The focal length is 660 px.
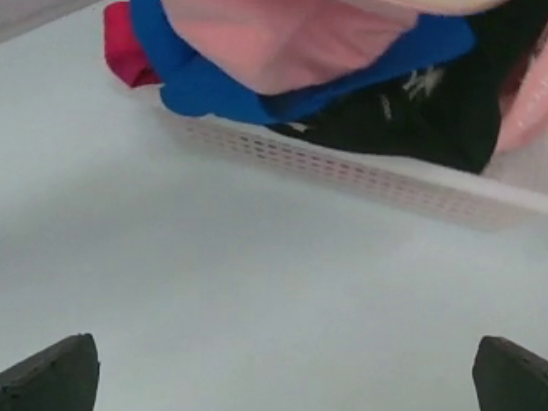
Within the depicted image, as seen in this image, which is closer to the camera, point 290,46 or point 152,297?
point 290,46

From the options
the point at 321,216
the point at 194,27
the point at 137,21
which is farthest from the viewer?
the point at 321,216

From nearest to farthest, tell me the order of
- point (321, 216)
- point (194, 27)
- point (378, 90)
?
point (194, 27), point (378, 90), point (321, 216)

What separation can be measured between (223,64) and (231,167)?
0.212 meters

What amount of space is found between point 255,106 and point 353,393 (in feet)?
0.672

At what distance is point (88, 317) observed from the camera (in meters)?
0.466

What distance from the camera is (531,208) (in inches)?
16.03

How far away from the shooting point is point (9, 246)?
0.492 metres

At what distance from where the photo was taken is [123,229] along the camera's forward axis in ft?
1.649

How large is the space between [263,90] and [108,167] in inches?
8.62

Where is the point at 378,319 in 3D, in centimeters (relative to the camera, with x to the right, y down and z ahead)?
(7.6, 8.3, 47.2)

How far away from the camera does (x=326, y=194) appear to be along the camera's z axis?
0.524 metres

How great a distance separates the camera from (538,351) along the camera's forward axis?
462 mm

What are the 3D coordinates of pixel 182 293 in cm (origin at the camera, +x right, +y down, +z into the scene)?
(-6.6, 6.5, 47.7)

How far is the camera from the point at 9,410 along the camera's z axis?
10.4 centimetres

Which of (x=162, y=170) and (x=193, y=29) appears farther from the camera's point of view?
(x=162, y=170)

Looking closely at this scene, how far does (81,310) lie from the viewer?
1.538ft

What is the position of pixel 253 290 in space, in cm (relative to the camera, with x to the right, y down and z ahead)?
(-1.5, 6.3, 48.0)

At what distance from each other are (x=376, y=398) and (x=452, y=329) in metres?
0.078

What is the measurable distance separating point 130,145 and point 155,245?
9.3 centimetres

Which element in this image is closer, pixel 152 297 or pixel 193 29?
pixel 193 29

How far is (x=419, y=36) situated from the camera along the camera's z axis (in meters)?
0.436

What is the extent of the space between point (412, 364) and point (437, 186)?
0.413 feet
